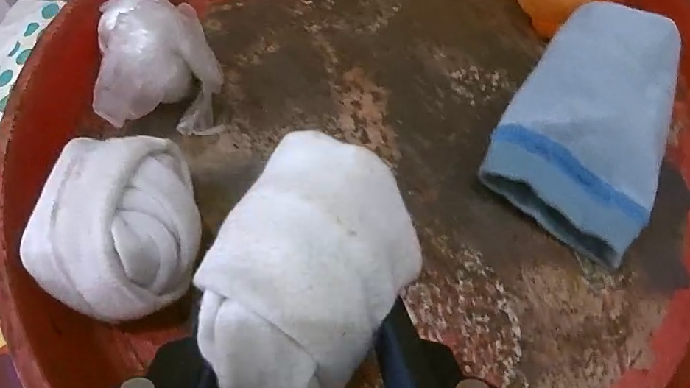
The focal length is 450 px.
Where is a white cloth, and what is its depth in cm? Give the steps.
Position in the image: (306, 266)
Edges: (216, 239), (372, 339)
Size in the image = sqrt((372 - 216)^2 + (339 - 239)^2) = 185 px
Actual size ≈ 4.1 cm
Depth = focal length * actual size / size in the image = 450 * 4.1 / 185 = 10.0 cm
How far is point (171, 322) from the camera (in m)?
0.143
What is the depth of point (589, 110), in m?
0.129
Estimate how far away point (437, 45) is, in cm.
18.9
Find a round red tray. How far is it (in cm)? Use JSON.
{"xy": [347, 18], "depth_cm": 20.2}
